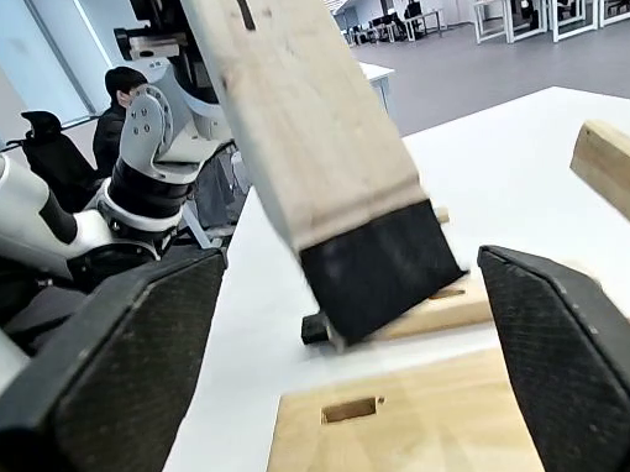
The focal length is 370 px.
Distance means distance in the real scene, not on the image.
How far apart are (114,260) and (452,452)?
318mm

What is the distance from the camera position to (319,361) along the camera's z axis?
0.322 metres

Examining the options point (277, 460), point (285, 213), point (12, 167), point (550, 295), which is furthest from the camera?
point (12, 167)

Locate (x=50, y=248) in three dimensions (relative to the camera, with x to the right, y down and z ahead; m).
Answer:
(-0.221, 0.011, 0.334)

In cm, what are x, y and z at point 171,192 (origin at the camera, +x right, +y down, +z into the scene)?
(-12.5, -3.8, 33.9)

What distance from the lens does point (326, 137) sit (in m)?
0.102

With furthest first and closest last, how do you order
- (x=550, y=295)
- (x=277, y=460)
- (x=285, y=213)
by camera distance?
(x=277, y=460) > (x=285, y=213) > (x=550, y=295)

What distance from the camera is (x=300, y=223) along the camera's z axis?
0.093 meters

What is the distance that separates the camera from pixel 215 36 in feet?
0.358

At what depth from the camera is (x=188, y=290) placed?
86 mm

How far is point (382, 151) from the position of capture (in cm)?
10.3

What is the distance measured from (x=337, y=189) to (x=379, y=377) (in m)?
0.193

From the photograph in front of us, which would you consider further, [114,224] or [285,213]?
[114,224]

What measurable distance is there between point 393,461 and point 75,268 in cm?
30.7

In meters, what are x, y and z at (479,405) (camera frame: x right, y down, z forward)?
(0.094, 0.097, 0.207)

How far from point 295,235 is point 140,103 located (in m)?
0.249

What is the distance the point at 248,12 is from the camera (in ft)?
0.371

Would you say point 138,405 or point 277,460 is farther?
point 277,460

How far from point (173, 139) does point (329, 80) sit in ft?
0.707

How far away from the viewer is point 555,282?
6.6 cm

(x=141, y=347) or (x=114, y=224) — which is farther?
(x=114, y=224)

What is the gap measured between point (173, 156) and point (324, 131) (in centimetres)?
24.0

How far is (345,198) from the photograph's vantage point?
9.7 cm
